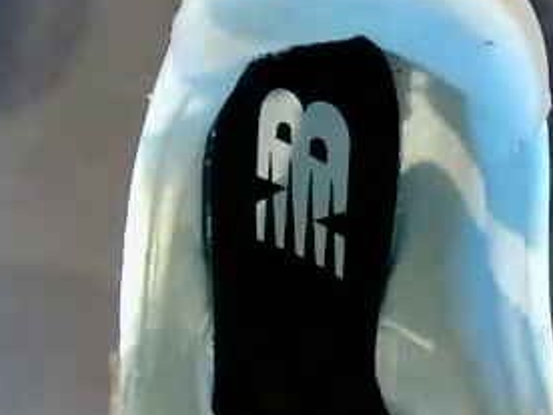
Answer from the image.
Estimate the camera's range to pixel 85,89. (in centimeters) Answer: Pixel 85,89 lies at roughly 16.5 cm from the camera.
Estimate the camera's range to pixel 97,293. (in centimeters) Answer: Pixel 97,293 lies at roughly 18.7 cm from the camera.
Estimate the camera's range to pixel 75,405. (in centimeters) Answer: Pixel 75,405 lies at roughly 21.0 cm from the camera.
Estimate the camera's range to pixel 139,71. (in centimeters) Answer: Pixel 139,71 lies at roughly 16.0 cm from the camera.
Estimate the camera's range to pixel 67,295. (in centimeters) Answer: Pixel 67,295 lies at roughly 19.1 cm from the camera.
Estimate the camera's range to pixel 7,251. (in centimeters) Answer: Pixel 7,251 lies at roughly 19.1 cm from the camera.
How far is pixel 143,63 from where the picture was taken (centimeters)? Answer: The z-distance from the camera to pixel 143,63 is 15.9 cm.
Length of the straight line joining pixel 7,251 and pixel 67,295 (centimeters)? Answer: Pixel 7,251 and pixel 67,295 are 4.4 cm apart.
